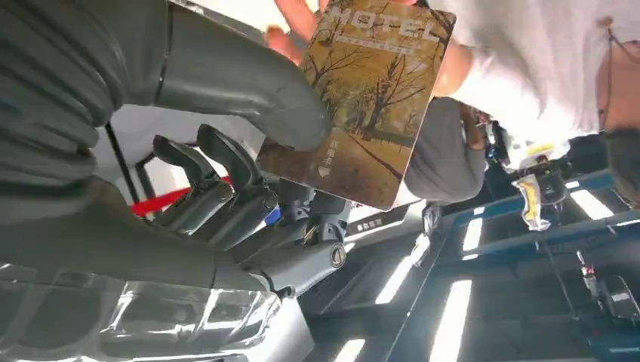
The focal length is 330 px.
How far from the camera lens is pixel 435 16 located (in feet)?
0.426

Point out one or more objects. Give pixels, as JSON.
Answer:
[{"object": "card", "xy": [362, 98]}]
